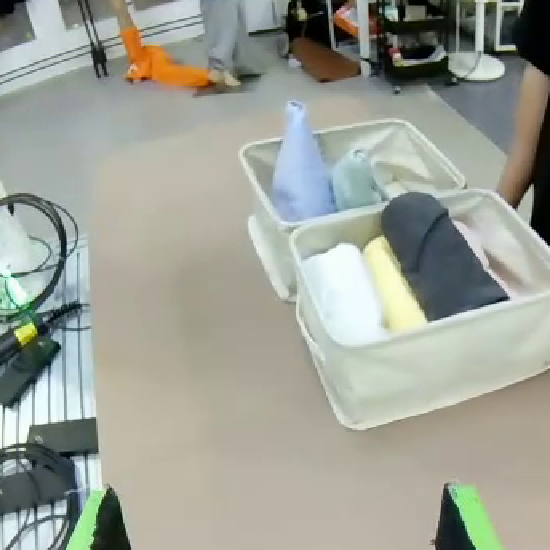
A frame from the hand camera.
1. Does the dark grey towel surpass 3.6 cm in width?
yes
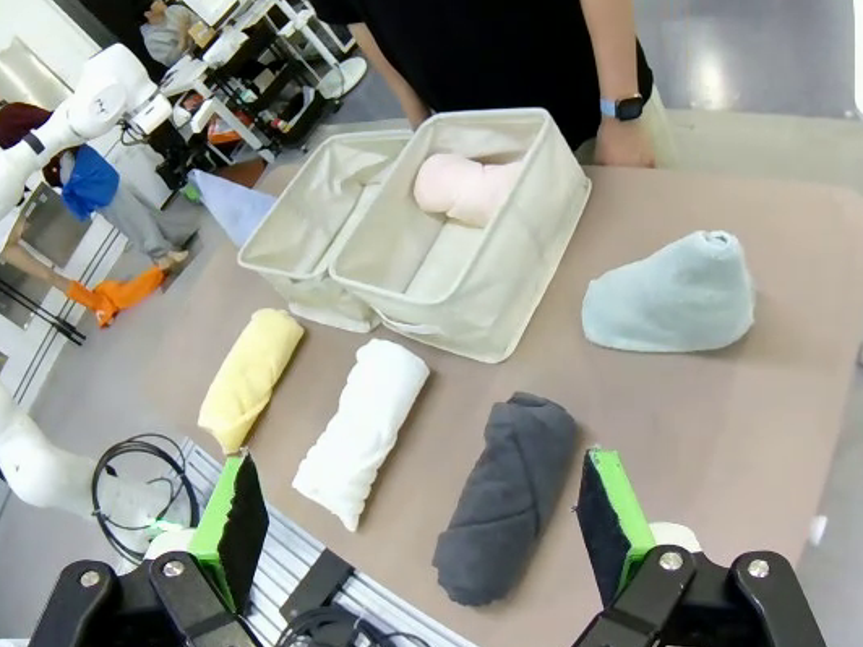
2. Does the white roll at pixel (349, 451) surpass 12 cm in width?
no
